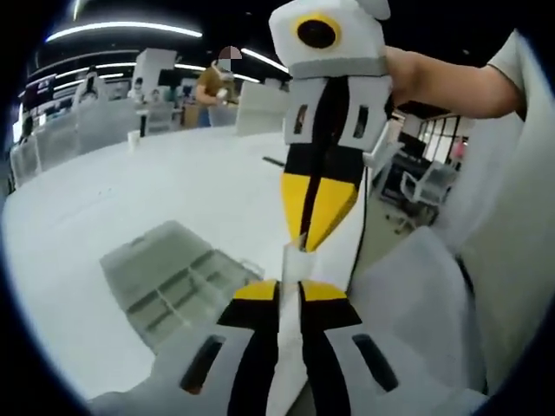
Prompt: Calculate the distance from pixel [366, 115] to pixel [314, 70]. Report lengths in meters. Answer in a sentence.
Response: Between pixel [366, 115] and pixel [314, 70], the distance is 0.051 m.

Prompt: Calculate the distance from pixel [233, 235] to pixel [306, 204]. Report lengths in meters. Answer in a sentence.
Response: Between pixel [233, 235] and pixel [306, 204], the distance is 0.258 m.

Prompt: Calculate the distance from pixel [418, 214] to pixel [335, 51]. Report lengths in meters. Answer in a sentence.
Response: Between pixel [418, 214] and pixel [335, 51], the distance is 3.070 m.

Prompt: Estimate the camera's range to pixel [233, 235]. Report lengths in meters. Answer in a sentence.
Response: Looking through the camera, pixel [233, 235] is about 0.340 m away.

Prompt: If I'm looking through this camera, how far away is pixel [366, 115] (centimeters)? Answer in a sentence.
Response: Pixel [366, 115] lies at roughly 10.4 cm from the camera.

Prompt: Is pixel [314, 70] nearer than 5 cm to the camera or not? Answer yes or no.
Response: no

